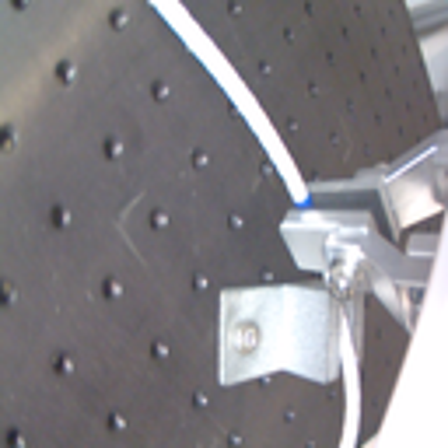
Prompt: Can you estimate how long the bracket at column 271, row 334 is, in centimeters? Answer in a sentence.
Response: Taking its longest dimension, the bracket at column 271, row 334 measures about 4.7 centimeters.

